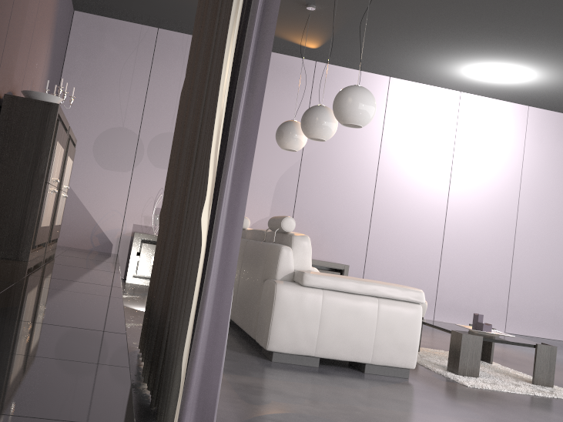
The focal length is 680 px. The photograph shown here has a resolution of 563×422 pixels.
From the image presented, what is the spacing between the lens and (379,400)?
3.41m

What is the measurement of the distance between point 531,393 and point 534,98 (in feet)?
17.6

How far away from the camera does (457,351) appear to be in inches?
181

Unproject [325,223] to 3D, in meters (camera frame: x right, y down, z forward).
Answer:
(0.54, 0.15, 8.48)

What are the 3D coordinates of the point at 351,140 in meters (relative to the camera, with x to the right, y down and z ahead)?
(0.88, -0.89, 8.58)

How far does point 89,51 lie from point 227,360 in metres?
5.19

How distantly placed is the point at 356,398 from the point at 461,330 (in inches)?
70.4

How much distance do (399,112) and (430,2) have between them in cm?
278

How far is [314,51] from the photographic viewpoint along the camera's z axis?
26.5ft

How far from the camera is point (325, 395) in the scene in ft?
10.9

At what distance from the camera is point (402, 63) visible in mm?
8039

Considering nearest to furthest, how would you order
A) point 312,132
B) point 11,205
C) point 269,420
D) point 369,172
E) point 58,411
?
1. point 58,411
2. point 269,420
3. point 11,205
4. point 312,132
5. point 369,172

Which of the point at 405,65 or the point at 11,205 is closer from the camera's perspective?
the point at 11,205

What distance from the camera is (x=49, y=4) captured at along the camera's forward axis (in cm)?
589

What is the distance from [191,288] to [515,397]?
287cm

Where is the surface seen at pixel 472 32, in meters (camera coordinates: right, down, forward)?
(1.88, -1.75, 6.65)

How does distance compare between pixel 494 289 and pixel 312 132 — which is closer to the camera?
pixel 312 132

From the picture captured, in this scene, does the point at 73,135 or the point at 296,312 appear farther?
the point at 73,135

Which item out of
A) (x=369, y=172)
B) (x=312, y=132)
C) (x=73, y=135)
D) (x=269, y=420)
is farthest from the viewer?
(x=369, y=172)

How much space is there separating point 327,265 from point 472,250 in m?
2.12

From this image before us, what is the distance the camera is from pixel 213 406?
239cm

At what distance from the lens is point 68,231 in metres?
7.76

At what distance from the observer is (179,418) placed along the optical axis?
236 cm
